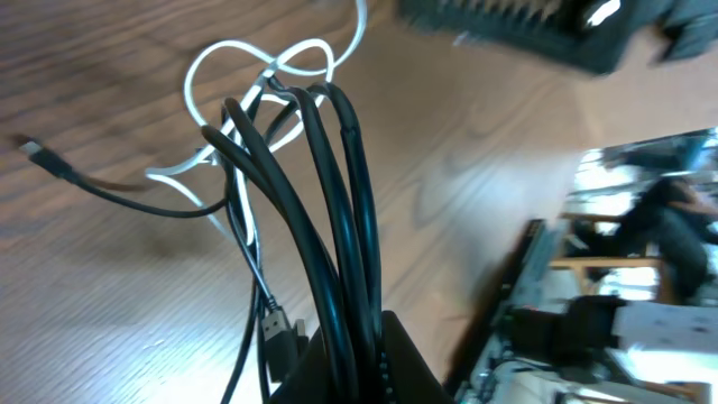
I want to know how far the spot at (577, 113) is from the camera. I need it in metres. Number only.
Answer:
0.777
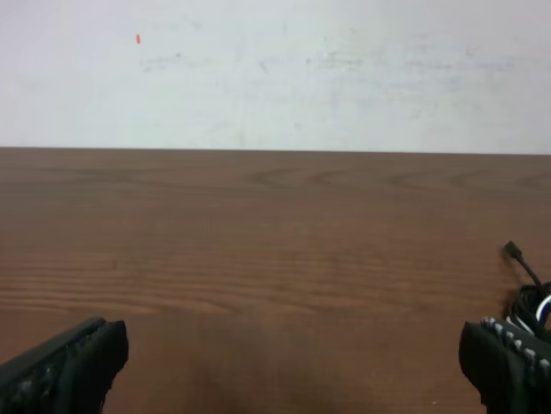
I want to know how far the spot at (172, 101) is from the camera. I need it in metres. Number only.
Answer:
0.584
